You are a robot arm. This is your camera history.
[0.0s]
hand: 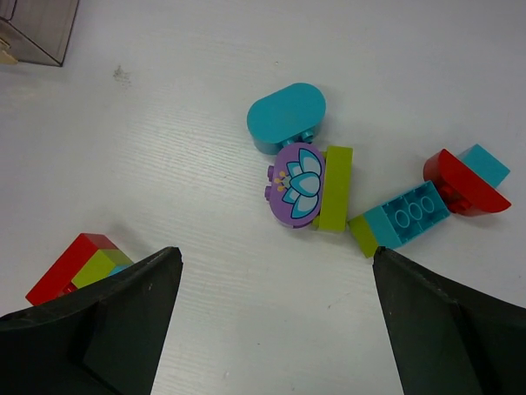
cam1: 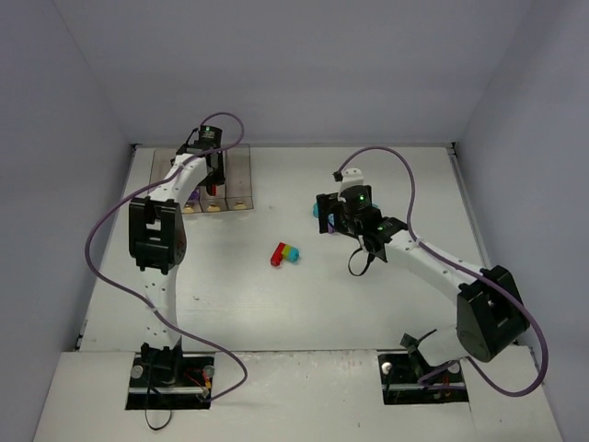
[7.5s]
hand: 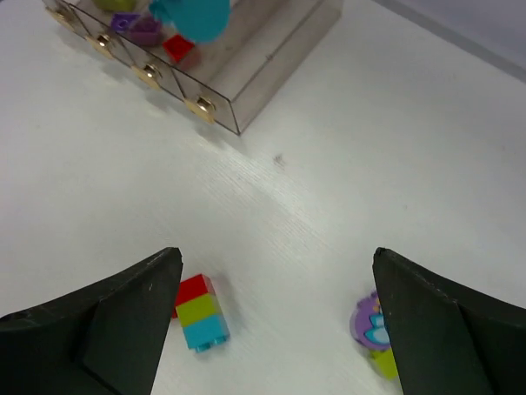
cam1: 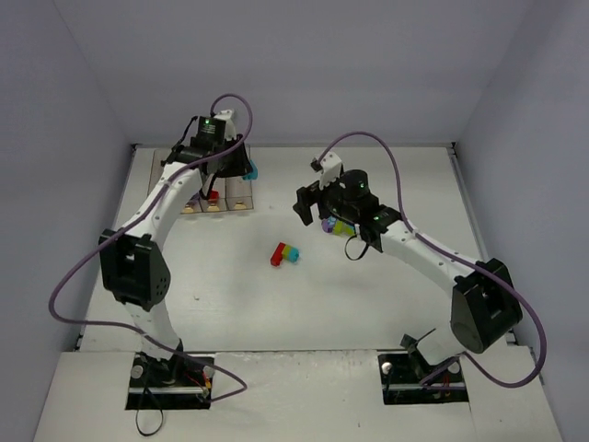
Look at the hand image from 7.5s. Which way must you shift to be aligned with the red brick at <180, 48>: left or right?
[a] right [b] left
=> [b] left
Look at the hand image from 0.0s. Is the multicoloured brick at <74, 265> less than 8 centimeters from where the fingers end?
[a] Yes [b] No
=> [b] No
